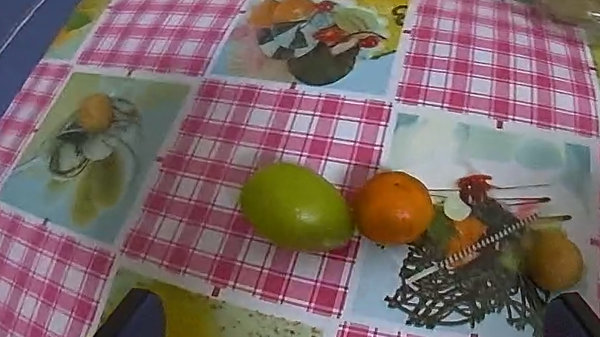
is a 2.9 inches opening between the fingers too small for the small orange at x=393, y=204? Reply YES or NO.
NO
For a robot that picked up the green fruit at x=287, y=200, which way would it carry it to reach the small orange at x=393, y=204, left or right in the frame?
Right
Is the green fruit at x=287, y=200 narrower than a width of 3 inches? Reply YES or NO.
YES
